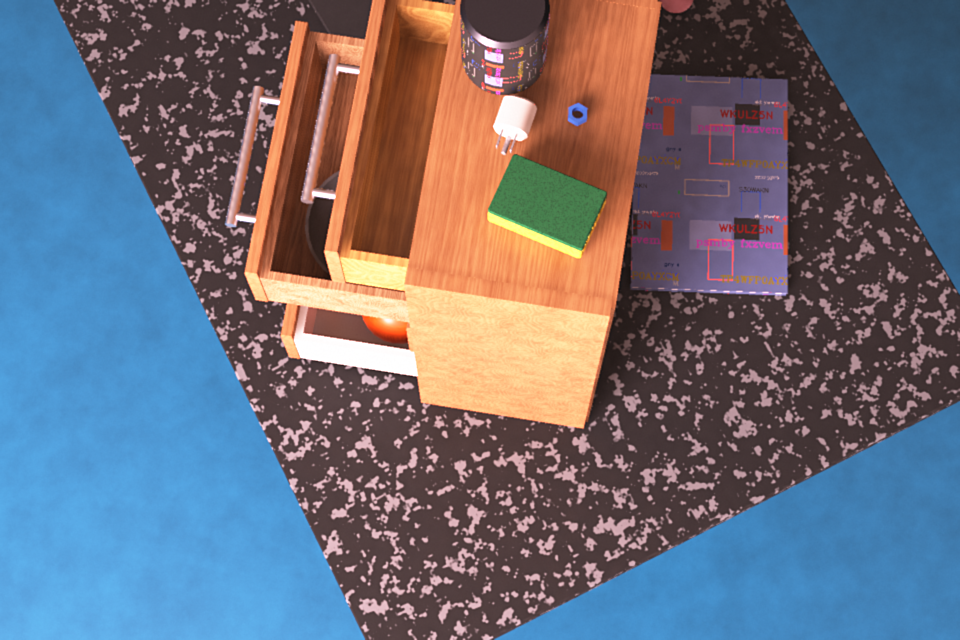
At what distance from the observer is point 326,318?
211.3 centimetres

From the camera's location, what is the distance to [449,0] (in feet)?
7.31

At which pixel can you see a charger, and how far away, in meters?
(514,120), 1.671 meters

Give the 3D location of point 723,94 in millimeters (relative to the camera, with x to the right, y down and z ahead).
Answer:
(272, -252, 2187)

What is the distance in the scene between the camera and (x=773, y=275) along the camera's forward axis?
213.2 cm

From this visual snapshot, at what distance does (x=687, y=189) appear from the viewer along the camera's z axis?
215.8cm

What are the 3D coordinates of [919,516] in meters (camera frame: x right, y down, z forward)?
(0.628, 0.281, 2.792)

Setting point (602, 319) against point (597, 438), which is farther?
point (597, 438)

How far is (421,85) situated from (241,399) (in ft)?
3.64

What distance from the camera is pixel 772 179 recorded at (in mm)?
2161

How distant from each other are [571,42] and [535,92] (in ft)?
0.19

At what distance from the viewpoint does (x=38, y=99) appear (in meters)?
2.96

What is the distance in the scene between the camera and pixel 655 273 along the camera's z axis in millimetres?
2133

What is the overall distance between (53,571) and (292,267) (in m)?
1.06

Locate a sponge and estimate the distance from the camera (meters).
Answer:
(547,205), 1.650 meters

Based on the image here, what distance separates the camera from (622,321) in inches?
83.84

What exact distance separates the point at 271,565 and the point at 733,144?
39.28 inches

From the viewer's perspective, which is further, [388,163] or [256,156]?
[256,156]

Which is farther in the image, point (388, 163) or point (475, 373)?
point (475, 373)
